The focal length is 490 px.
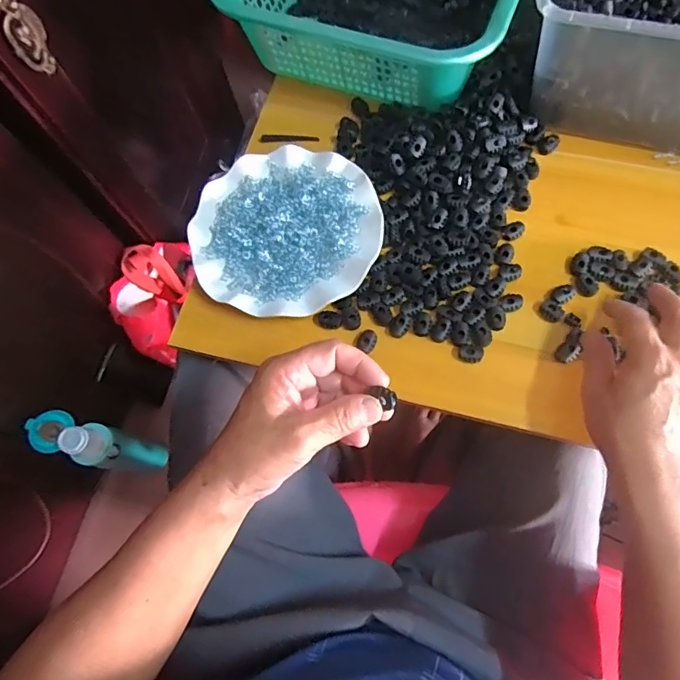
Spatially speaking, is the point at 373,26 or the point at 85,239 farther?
the point at 85,239

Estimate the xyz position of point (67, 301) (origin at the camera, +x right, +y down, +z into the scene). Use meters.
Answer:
(-0.414, -0.058, 0.769)

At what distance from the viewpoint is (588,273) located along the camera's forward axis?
1.460 feet

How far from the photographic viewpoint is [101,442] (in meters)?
0.73

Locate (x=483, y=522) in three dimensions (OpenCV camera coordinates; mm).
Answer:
(140, 178, 466)

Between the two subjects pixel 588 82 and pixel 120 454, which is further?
pixel 120 454

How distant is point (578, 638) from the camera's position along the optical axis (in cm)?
41.3

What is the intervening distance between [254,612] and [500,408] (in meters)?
0.28

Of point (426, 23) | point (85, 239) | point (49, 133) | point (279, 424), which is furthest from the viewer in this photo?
point (85, 239)

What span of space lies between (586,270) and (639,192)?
0.12m

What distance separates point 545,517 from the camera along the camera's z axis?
434 mm

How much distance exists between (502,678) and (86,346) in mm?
753

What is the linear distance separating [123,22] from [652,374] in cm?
79.6

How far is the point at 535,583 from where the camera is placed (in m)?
0.43

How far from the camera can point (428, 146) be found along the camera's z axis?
0.49 meters

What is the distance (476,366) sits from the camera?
43.4 centimetres

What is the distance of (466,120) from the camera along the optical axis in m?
0.49

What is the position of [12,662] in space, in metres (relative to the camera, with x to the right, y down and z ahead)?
(-0.207, 0.206, 0.321)

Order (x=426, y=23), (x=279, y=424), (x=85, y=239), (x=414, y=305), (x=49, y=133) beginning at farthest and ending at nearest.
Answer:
1. (x=85, y=239)
2. (x=49, y=133)
3. (x=426, y=23)
4. (x=414, y=305)
5. (x=279, y=424)

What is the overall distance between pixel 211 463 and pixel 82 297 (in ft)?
1.91

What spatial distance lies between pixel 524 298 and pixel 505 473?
0.559 feet

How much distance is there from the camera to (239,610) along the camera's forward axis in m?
0.44

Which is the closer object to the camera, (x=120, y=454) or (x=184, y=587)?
(x=184, y=587)
